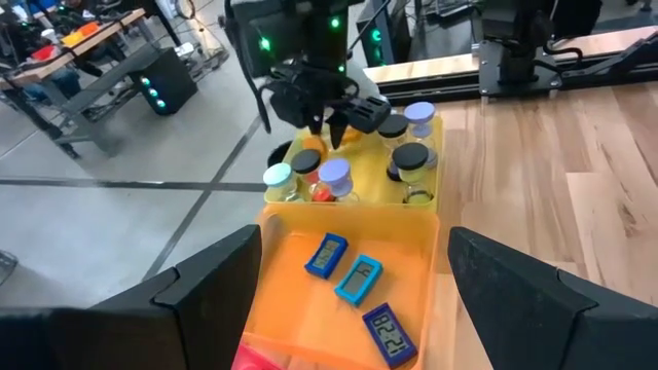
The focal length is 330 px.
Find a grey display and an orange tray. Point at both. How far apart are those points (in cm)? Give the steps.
Grey display: pixel (364, 268), depth: about 43.0 cm
Orange tray: pixel (304, 324), depth: about 41.5 cm
Difference across the image: about 10.1 cm
Depth difference = 43.0 - 41.5 = 1.5 cm
Distance = sqrt(difference across the image^2 + depth difference^2) = sqrt(10.1^2 + 1.5^2) = 10.2 cm
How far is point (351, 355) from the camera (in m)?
0.37
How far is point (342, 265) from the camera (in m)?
0.46
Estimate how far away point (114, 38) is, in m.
3.17
